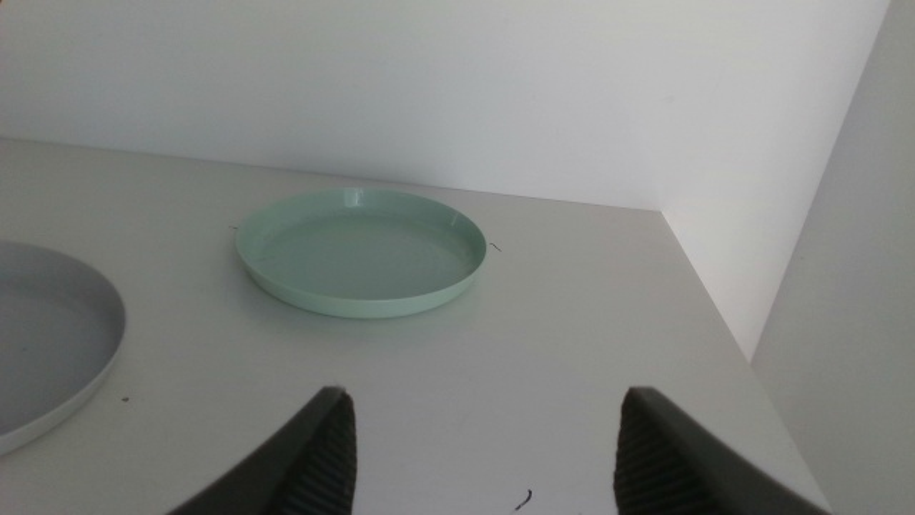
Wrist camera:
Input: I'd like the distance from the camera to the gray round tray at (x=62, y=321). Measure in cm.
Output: about 38.7 cm
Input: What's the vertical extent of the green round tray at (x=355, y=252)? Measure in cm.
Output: about 1.7 cm
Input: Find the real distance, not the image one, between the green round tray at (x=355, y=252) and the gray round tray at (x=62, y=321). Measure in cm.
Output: about 19.7 cm
